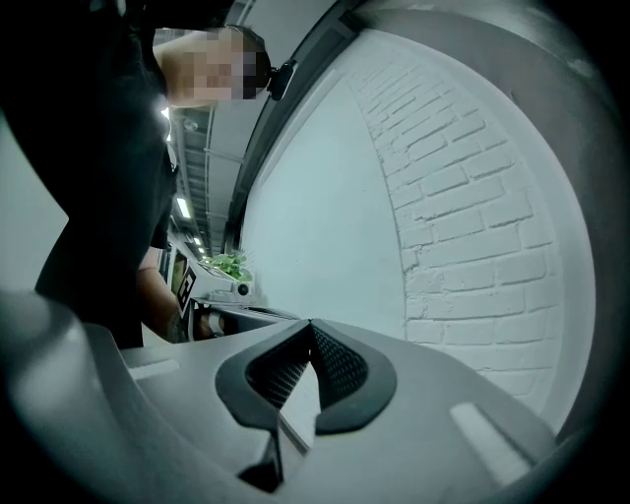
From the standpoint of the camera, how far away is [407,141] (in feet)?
1.171

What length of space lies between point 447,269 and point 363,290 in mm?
244

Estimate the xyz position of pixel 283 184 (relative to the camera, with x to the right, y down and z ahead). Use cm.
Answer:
(-23.7, -48.1, 103.8)

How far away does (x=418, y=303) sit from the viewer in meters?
0.310

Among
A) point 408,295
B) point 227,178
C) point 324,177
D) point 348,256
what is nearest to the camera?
point 408,295

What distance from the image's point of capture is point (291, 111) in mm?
1004

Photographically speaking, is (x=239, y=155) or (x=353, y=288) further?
(x=239, y=155)

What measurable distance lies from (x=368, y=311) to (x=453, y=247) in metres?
0.289

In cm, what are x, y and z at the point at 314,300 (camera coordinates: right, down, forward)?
(-0.6, 22.6, 63.2)

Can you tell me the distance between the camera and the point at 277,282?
3.128ft

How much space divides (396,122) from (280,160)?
108.7 cm

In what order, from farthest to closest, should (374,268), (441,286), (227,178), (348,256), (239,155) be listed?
(227,178), (239,155), (348,256), (374,268), (441,286)

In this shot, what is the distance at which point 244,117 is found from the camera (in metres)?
0.937

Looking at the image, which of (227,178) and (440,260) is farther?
(227,178)

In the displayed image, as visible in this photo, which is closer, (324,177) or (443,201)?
(443,201)

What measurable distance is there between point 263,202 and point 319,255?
1.017 metres

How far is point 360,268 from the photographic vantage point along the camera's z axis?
1.525 feet

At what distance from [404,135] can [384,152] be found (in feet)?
0.282

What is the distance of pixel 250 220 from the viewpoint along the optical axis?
1.635 meters

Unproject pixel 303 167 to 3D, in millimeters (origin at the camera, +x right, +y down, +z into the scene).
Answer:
(-76, -505, 851)

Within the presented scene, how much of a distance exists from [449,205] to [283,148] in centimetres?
128.5

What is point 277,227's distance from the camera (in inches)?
40.63

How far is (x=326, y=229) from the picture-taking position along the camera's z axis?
2.040ft
